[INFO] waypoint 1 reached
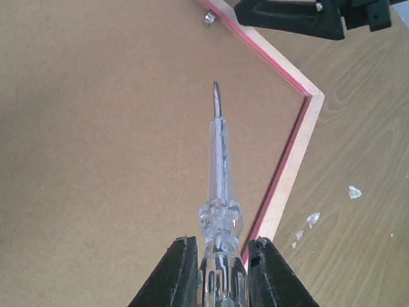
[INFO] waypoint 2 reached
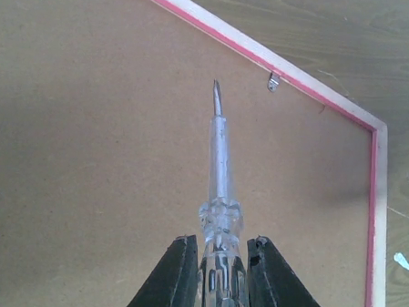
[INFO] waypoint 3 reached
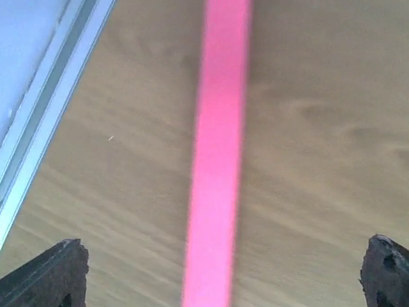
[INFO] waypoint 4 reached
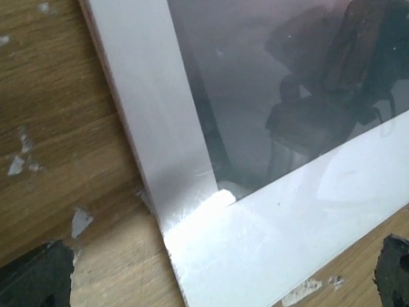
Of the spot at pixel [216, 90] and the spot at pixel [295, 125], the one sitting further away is the spot at pixel [295, 125].
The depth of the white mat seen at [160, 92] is 122 millimetres.
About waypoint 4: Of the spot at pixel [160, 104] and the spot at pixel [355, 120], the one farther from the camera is the spot at pixel [355, 120].
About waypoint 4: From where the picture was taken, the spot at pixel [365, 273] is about 192 millimetres away.
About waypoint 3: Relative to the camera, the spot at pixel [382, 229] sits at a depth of 173 millimetres.
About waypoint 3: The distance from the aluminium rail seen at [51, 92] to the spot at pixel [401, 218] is 197 millimetres.
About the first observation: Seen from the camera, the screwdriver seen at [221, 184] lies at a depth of 111 millimetres.
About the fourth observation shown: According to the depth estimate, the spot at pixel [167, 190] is 127 millimetres from the camera.
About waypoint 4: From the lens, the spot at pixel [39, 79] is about 107 millimetres away.
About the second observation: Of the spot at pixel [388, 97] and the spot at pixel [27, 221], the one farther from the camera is the spot at pixel [388, 97].
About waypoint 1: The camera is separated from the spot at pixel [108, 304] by 203 millimetres.
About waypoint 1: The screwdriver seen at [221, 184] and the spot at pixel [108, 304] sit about 131 millimetres from each other.
